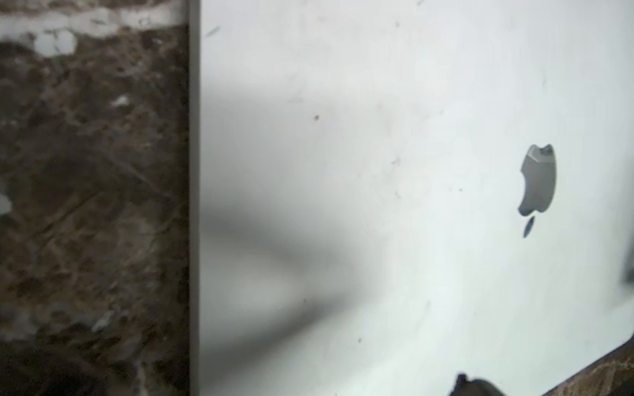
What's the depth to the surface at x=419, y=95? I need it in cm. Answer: 12.6 cm.
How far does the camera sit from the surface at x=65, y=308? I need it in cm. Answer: 8.8 cm.
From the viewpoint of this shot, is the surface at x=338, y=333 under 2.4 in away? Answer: No.
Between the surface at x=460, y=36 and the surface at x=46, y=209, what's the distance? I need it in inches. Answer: 5.1 in.
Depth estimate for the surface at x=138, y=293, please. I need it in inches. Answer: 3.8 in.
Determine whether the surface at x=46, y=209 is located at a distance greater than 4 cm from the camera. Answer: Yes.
